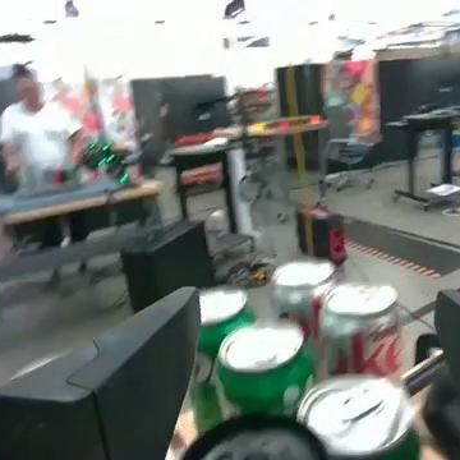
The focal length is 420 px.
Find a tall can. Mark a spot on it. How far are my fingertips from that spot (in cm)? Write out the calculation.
Where the fingertips would meet: at (319, 306), depth ≈ 11.0 cm
Tall can: at (360, 321), depth ≈ 29.7 cm
Forward = object depth − fingertip depth = 29.7 − 11.0 = 18.7 cm
Right of the fingertips ≈ 4.7 cm
Down from the fingertips ≈ 4.4 cm
Straight-line distance = √(forward² + right² + down²) = √(18.7² + 4.7² + 4.4²) = 19.8 cm
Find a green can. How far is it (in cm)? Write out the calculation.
Position in the image: (265, 358)
Edge pixels: (220, 365), (313, 369)
Size in the image = √((313 − 220)² + (369 − 365)²) = 93 px
Real size ≈ 5.9 cm
Distance = focal length × real size ÷ size in the image = 420 × 5.9 ÷ 93 = 26.6 cm
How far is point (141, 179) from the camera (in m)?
2.926
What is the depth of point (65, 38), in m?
3.705
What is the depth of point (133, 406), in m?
0.070
